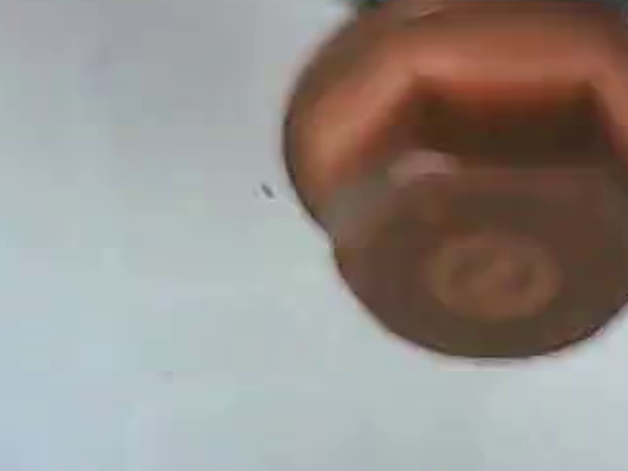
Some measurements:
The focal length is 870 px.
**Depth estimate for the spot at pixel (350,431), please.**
31.6 cm

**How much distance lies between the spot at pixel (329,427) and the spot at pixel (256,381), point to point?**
3.1 cm

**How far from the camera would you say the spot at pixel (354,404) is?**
31.8 cm

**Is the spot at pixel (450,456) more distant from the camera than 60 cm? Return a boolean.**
False

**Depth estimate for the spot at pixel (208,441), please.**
31.2 cm

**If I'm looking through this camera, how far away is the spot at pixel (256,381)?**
31.7 cm

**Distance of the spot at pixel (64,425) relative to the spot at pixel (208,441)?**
5.2 cm

